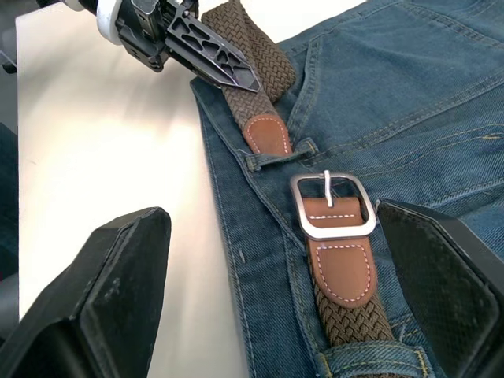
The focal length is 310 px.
| the silver buckle at x=313, y=232 width | 1.5 inches. |
| closer one (the silver buckle at x=313, y=232, the strap at x=261, y=125) | The silver buckle. |
